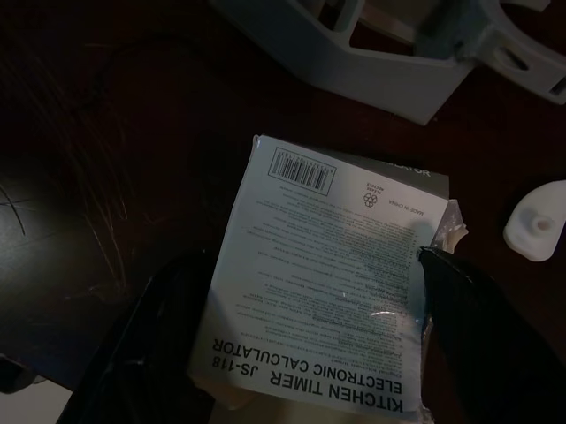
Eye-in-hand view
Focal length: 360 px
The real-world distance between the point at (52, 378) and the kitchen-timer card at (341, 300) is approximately 80 millimetres.
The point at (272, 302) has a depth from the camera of 93 millimetres.
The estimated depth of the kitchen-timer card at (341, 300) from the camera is 97 millimetres.
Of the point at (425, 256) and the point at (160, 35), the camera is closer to the point at (425, 256).
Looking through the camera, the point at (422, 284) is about 103 millimetres away.
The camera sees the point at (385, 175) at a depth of 114 millimetres.
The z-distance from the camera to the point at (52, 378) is 96 millimetres.
